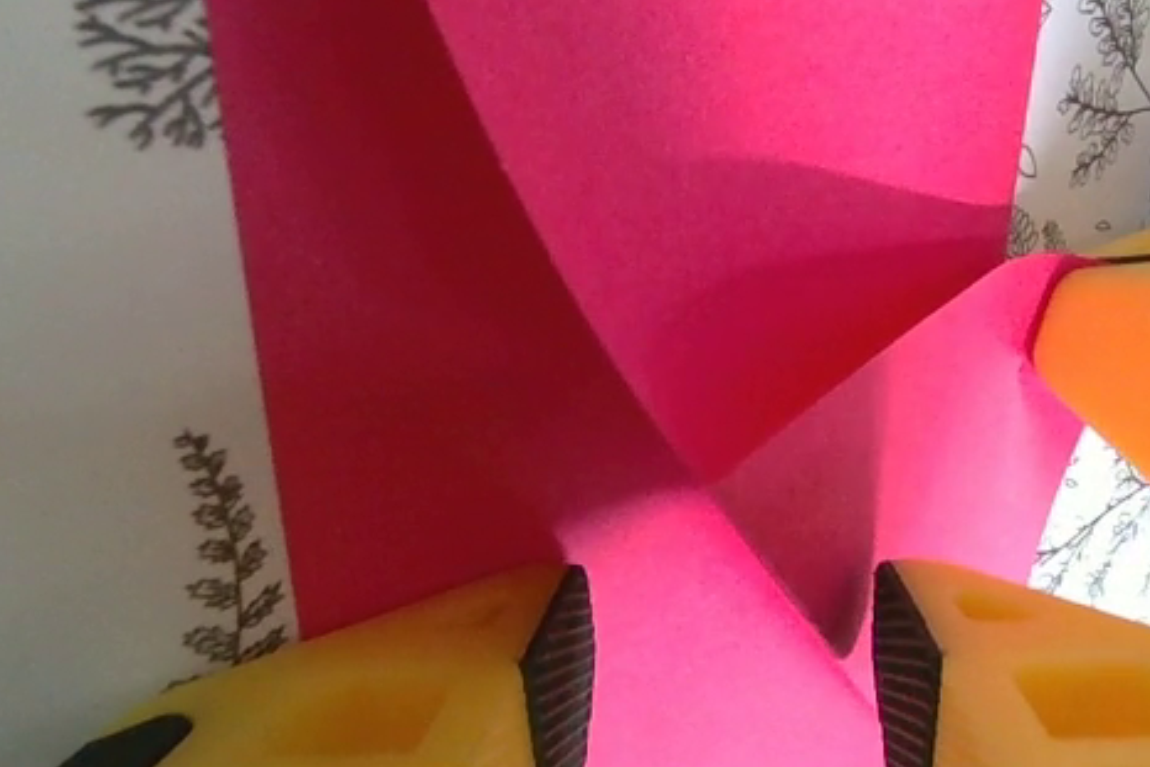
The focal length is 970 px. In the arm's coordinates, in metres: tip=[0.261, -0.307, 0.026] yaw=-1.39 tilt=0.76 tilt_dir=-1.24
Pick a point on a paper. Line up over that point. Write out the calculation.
Paper: at (707, 28)
Spot straight below the gripper: (664, 554)
Gap right in the image ≈ 0.007 m
Gap up in the image ≈ 0.054 m
Image right, in the arm's axes = (cos(yaw), sin(yaw)) = (cos(-1.39), sin(-1.39)) = (0.180, -0.984)
Image up, in the arm's axes = (-sin(yaw), cos(yaw)) = (0.984, 0.180)
Move = gap right × image right + gap up × image up = 0.007 × (0.180, -0.984) + 0.054 × (0.984, 0.180) = (0.054, 0.003) m
Target = tip + move = (0.261, -0.307) + (0.054, 0.003) = (0.315, -0.304) m
Distance to move = √(0.054² + 0.003²) = 0.054 m
Lined up to begin with (within 0.02 m)? 0.054 ≥ 0.02, so no
